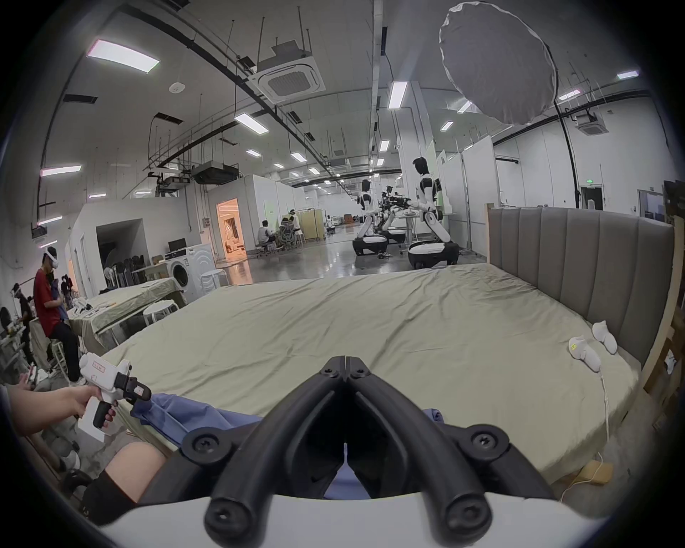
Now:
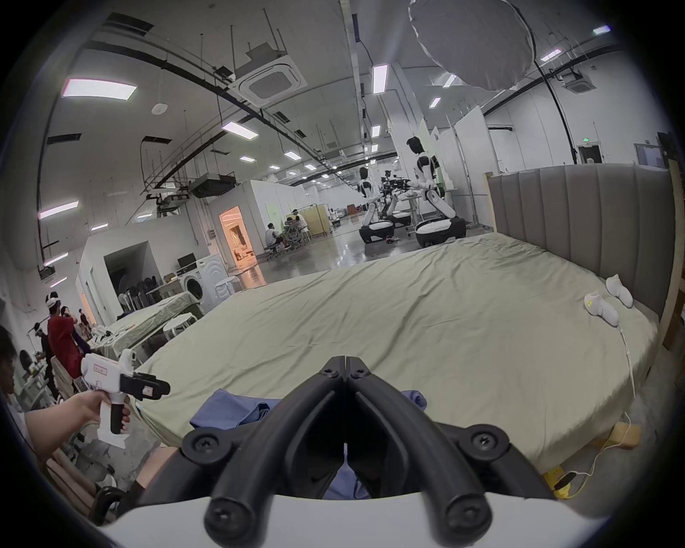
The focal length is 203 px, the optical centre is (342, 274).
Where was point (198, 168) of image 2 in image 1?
[204, 154]
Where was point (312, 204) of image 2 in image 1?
[310, 208]
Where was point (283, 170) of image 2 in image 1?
[286, 170]
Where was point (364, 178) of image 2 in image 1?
[365, 190]
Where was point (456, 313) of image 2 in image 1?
[440, 342]
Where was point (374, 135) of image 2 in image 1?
[381, 149]
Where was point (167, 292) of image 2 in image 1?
[152, 274]
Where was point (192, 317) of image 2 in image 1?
[173, 305]
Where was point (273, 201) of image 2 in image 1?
[272, 199]
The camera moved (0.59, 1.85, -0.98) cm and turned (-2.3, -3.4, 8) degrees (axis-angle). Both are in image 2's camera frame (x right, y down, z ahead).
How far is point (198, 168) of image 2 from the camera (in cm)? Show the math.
Same point in image 1: (204, 154)
Lens distortion: too large to triangulate
Estimated depth ≈ 637.1 cm
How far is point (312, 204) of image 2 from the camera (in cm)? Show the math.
Same point in image 1: (310, 208)
Lens distortion: small
Without the rotation = (310, 208) rotated by (2.3, 3.4, -8) degrees = (312, 204)
Shift in x = 312 - 312 = 0 px, too small to triangulate
Estimated depth ≈ 816.7 cm
